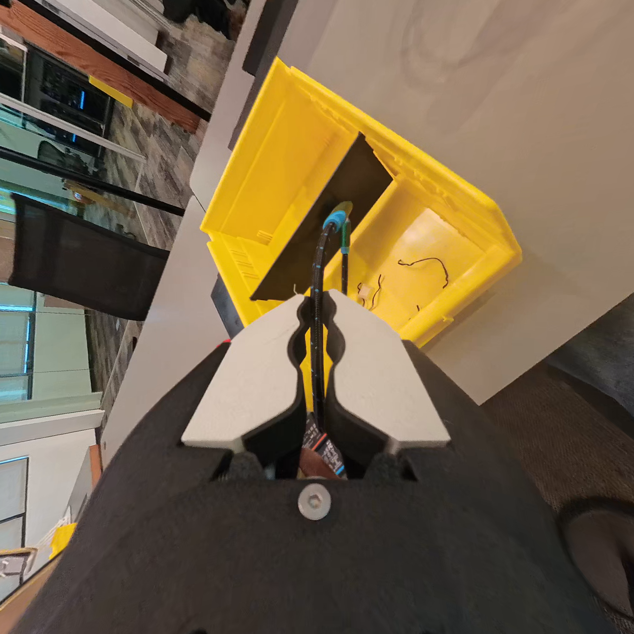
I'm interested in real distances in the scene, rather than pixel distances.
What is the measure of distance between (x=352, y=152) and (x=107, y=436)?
143.2 centimetres

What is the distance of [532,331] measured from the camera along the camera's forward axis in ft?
0.667

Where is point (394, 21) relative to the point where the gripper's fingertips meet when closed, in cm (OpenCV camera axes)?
(8.7, -32.2, 15.7)

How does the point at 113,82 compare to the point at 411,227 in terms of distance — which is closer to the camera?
the point at 411,227

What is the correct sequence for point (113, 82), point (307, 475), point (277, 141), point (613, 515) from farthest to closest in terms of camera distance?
point (113, 82)
point (613, 515)
point (277, 141)
point (307, 475)

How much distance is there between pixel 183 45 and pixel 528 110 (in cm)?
391.1

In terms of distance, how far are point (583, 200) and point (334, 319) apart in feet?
0.714

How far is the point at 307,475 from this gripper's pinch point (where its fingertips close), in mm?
114

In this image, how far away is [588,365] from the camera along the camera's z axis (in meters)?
0.226

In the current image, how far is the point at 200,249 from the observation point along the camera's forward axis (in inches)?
24.33

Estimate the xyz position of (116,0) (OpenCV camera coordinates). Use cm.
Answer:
(-205.8, -323.9, 272.5)

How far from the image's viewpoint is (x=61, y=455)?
12.156ft

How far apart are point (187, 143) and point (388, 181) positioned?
9.742 feet

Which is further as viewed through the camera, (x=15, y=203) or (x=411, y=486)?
(x=15, y=203)

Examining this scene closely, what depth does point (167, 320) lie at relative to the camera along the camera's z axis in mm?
733

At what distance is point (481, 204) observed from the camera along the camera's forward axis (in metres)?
0.142

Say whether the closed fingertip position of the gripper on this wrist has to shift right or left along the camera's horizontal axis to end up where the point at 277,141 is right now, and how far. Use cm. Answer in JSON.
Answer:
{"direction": "left", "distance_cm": 4.8}

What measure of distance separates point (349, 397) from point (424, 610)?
0.134ft

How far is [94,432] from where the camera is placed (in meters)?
4.113

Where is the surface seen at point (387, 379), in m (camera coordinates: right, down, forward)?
(0.021, 0.018, 0.079)

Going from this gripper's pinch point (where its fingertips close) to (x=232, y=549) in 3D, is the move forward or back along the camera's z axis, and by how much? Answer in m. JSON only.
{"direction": "back", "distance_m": 0.099}

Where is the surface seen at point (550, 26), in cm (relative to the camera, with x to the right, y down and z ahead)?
(18.1, -22.5, 20.6)

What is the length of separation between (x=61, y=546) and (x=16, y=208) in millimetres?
1171

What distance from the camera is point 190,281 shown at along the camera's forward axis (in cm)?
65.2

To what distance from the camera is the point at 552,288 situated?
197 mm

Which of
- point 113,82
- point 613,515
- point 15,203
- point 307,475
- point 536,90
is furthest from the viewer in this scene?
point 113,82

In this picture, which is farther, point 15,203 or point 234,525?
point 15,203
